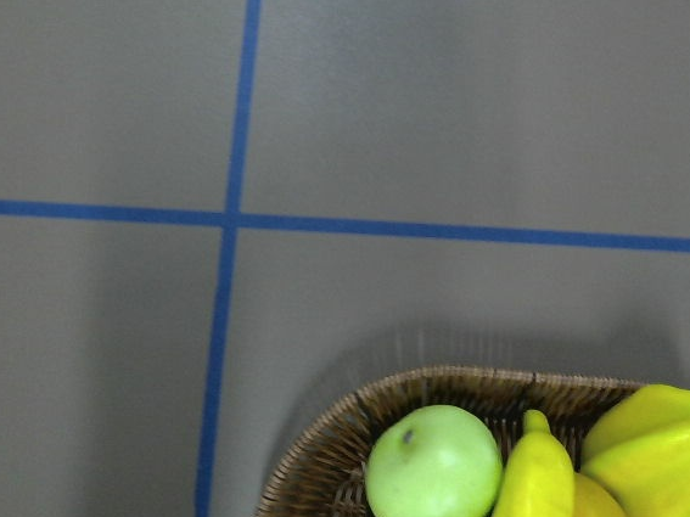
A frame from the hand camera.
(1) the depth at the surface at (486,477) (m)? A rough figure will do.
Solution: 0.27 m
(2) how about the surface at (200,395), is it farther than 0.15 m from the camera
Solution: Yes
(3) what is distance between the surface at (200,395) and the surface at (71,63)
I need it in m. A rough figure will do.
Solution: 0.23 m
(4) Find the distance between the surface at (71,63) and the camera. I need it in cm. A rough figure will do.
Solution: 37 cm
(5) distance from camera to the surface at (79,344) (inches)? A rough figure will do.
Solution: 14 in
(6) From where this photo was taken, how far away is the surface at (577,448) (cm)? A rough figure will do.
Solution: 32 cm
